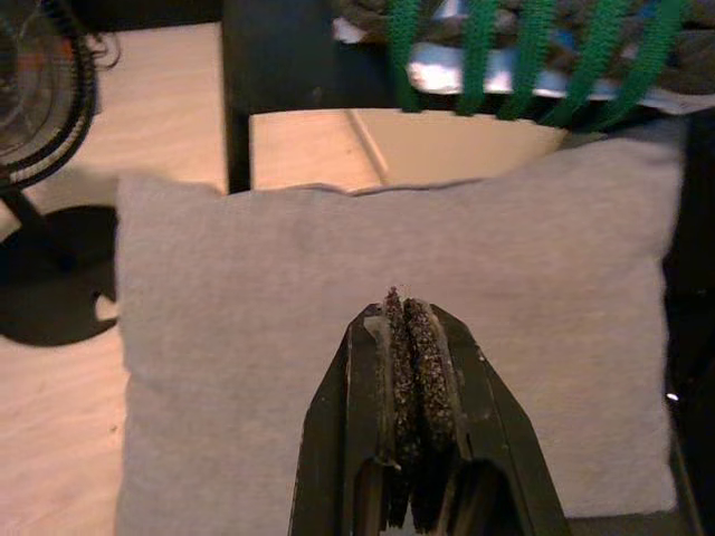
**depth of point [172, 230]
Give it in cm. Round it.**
29 cm

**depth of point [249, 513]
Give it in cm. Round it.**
26 cm

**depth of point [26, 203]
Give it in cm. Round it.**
74 cm

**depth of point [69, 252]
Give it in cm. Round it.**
87 cm

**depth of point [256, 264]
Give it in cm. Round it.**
27 cm

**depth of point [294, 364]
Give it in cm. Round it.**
26 cm

